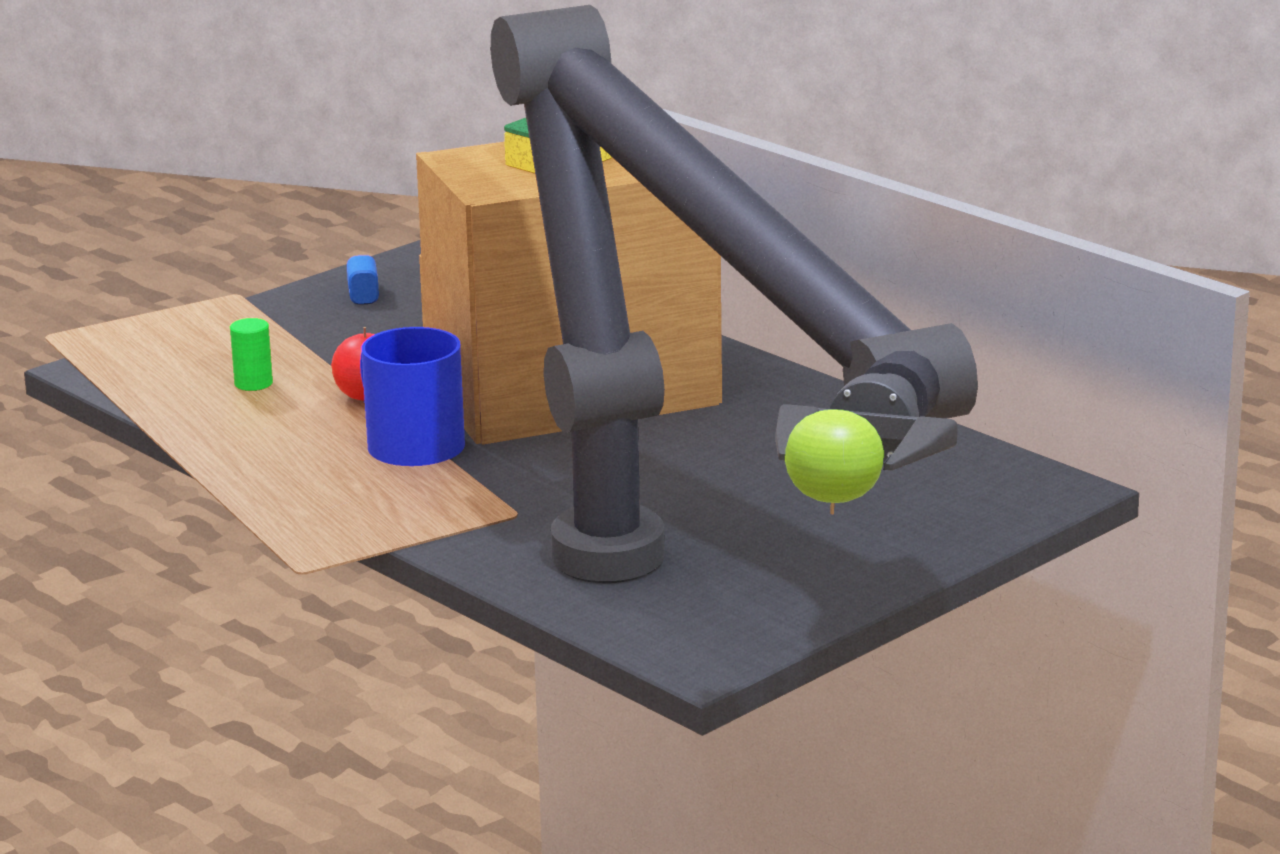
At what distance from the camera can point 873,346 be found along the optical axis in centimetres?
229.9

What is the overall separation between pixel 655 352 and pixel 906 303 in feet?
1.846

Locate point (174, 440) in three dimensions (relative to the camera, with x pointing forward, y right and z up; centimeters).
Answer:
(282.3, -43.6, -1.3)

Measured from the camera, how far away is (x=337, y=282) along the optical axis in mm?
3191

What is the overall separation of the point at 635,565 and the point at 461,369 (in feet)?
1.187

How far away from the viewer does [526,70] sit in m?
2.458

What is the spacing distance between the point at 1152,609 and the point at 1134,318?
0.955 ft

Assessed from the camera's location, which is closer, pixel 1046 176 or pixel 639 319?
pixel 639 319

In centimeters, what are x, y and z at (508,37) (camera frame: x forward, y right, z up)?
(246.9, -10.8, 31.9)

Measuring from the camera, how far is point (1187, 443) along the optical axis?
9.131ft

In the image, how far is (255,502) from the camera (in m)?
2.697

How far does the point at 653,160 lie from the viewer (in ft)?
7.932

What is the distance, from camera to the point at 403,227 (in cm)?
597.5

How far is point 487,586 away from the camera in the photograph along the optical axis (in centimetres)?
254.4

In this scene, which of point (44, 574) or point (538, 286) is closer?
point (538, 286)

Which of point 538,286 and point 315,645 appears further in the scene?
point 315,645

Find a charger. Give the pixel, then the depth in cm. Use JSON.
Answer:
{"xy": [362, 280], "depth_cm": 311.9}

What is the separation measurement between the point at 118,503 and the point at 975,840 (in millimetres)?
2082

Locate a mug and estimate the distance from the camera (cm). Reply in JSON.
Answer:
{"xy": [413, 396], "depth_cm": 273.3}
